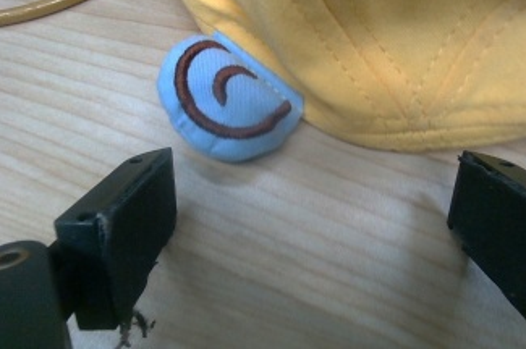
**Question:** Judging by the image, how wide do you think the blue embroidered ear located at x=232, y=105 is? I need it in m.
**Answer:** 0.043 meters

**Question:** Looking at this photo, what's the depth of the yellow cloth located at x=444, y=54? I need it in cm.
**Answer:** 8.8 centimeters

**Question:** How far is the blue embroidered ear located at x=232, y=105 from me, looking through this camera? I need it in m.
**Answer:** 0.102 meters

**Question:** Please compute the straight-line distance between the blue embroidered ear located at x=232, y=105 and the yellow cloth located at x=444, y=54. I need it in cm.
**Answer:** 5.8 centimeters

